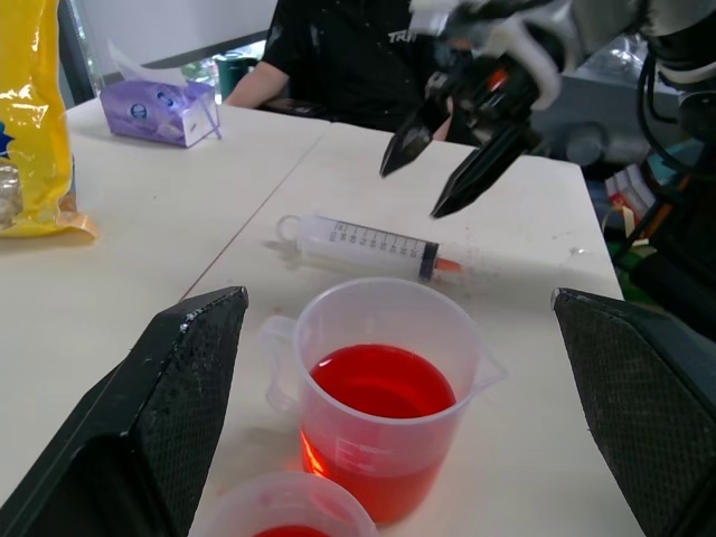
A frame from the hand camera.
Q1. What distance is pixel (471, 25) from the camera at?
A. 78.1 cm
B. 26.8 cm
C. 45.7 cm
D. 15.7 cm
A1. B

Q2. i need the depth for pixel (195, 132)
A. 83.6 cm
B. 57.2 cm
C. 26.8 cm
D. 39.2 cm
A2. B

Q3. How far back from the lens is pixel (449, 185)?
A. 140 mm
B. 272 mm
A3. B

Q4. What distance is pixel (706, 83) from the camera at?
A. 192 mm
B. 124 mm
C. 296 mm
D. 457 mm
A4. C

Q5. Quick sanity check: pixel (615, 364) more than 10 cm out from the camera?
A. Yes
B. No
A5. B

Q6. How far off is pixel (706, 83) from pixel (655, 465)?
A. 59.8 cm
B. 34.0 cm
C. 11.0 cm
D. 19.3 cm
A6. B

